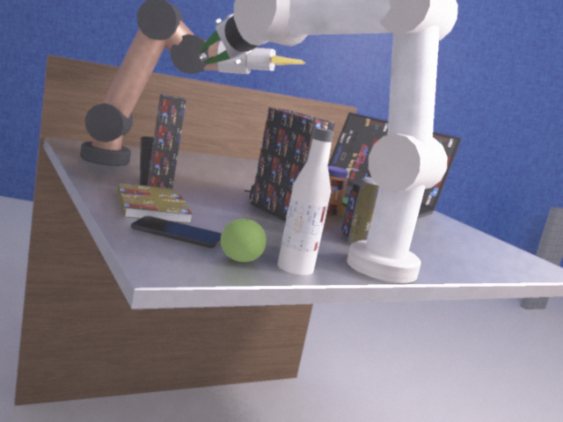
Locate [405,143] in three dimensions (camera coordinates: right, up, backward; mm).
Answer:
(198, 108, -948)

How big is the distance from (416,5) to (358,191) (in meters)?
0.402

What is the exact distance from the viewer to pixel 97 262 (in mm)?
1795

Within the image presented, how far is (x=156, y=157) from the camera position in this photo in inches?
48.56

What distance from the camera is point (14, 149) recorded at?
146.69 inches

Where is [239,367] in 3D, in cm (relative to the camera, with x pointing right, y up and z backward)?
(-15.3, -57.1, -216.3)

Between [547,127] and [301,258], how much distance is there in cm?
339.3

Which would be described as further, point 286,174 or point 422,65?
point 286,174

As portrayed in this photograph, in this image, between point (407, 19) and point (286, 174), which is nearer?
point (407, 19)

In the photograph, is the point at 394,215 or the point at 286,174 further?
the point at 286,174

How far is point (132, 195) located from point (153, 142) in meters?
0.162

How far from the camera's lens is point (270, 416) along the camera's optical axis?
202.3 centimetres

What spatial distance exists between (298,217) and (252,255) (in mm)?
93

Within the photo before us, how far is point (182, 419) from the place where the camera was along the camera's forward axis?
190.9 centimetres

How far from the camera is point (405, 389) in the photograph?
237.9 cm

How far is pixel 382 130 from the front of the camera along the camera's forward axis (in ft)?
5.744

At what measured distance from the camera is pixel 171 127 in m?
1.226
